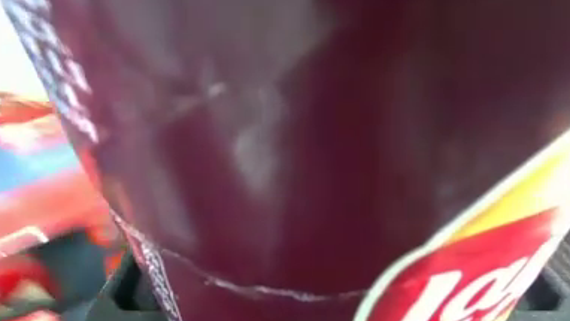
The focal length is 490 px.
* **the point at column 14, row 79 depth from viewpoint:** 15 in
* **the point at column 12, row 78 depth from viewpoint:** 14 in
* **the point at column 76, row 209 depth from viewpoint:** 16 in
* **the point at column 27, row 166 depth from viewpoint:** 16 in
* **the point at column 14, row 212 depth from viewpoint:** 15 in
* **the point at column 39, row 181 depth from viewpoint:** 16 in
